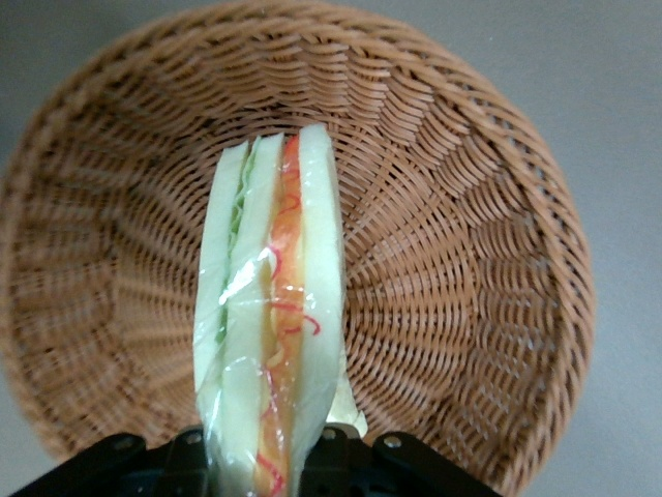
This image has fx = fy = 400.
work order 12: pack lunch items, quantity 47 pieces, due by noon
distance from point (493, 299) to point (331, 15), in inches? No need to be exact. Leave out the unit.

6

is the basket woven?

yes, it's woven

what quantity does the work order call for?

the work order calls for 47 pieces.

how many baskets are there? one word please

one

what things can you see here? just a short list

wrapped sandwich, wicker basket, black gripper, grey surface

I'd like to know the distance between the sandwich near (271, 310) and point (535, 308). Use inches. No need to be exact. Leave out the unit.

5

